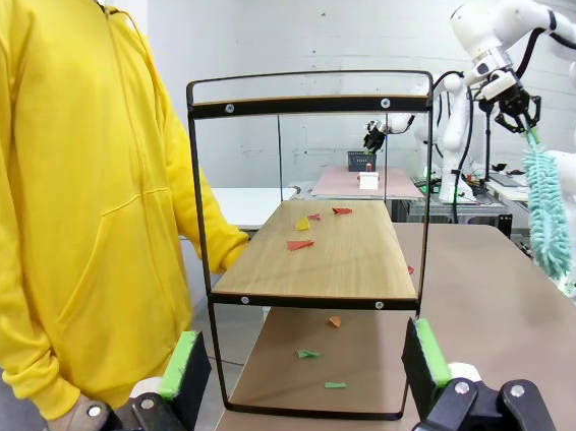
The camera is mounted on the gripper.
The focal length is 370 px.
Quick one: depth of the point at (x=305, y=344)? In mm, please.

about 525 mm

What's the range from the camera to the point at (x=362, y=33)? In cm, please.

about 320.2 cm

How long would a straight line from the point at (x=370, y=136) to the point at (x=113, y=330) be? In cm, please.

about 205.3 cm

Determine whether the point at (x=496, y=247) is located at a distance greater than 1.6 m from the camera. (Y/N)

N

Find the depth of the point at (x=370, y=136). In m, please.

about 2.249 m

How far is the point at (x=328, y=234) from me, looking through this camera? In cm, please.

about 50.8 cm

